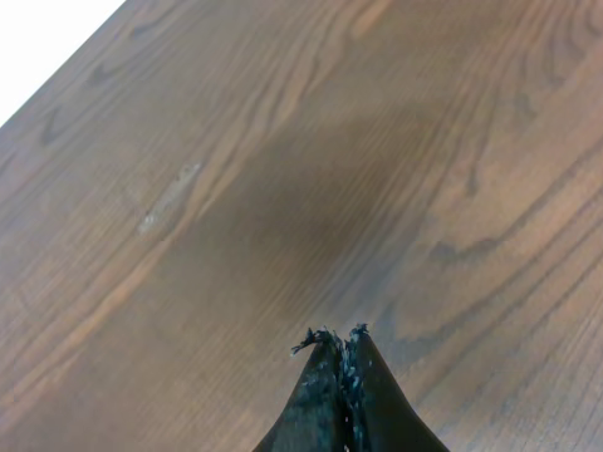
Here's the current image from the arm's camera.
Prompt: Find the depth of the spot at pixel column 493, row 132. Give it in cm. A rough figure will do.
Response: 30 centimetres

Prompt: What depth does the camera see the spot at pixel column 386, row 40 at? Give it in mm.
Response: 371 millimetres

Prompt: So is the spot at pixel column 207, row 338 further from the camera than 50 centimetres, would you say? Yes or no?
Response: no

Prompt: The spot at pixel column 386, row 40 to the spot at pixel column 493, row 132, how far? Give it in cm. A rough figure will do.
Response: 14 centimetres

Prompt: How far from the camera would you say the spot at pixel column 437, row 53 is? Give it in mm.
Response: 344 millimetres

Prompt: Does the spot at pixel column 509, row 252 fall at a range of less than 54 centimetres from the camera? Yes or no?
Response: yes

